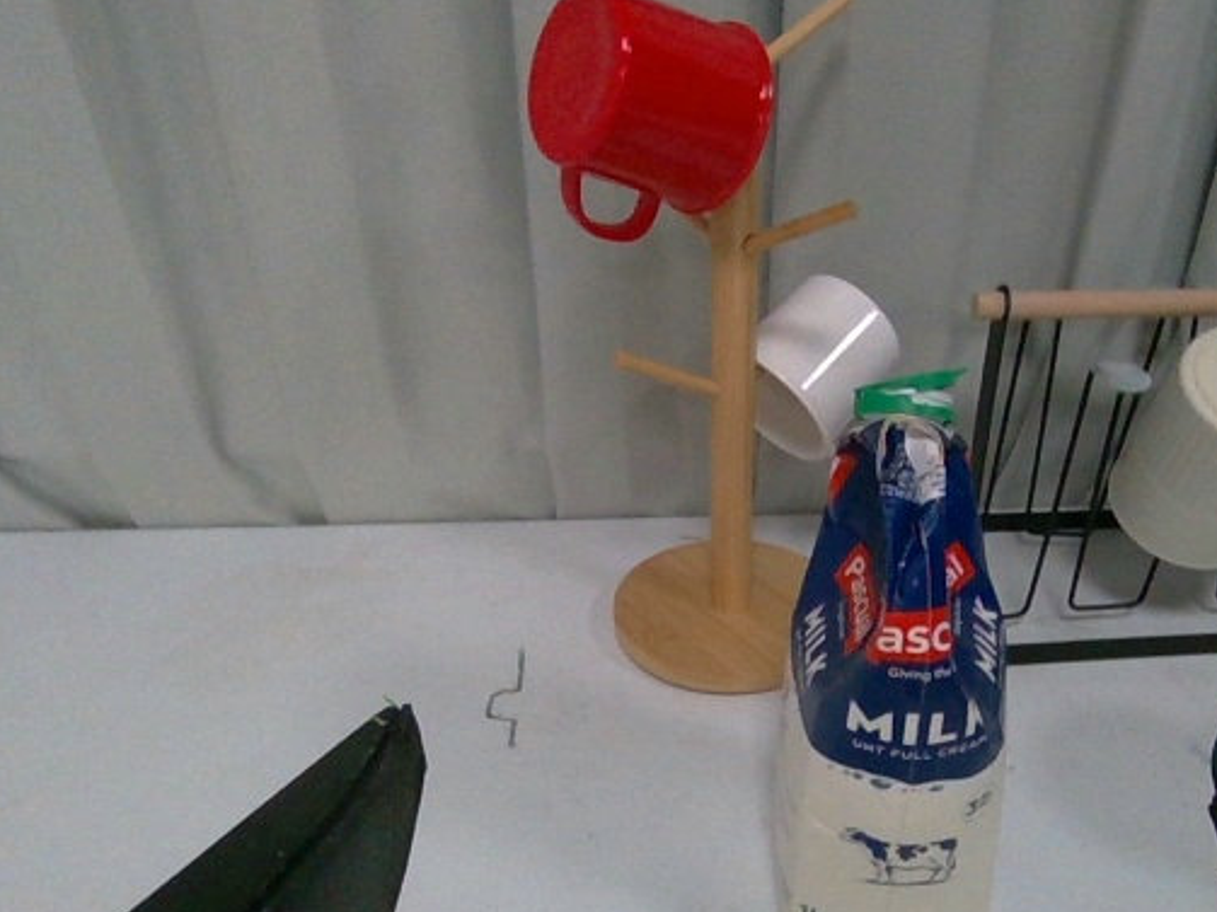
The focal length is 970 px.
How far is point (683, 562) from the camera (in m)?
0.553
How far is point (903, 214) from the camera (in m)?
0.494
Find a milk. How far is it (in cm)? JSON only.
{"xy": [893, 719], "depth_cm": 27.1}
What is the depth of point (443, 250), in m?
0.497
